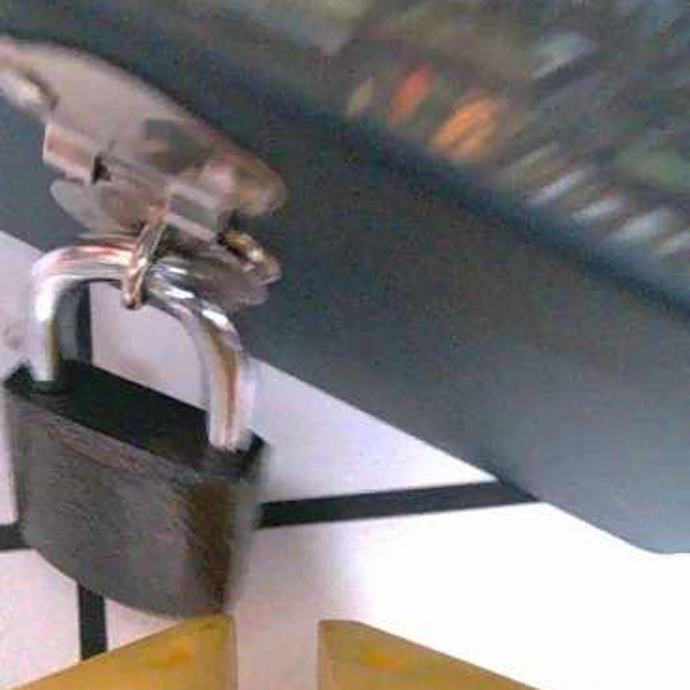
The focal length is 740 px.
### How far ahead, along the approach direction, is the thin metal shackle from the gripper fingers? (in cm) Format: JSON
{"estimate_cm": 0.5}

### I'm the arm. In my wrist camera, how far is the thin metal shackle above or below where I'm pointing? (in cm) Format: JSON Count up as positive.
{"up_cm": 4.9}

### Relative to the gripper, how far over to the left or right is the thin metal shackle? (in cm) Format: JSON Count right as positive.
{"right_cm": -2.2}

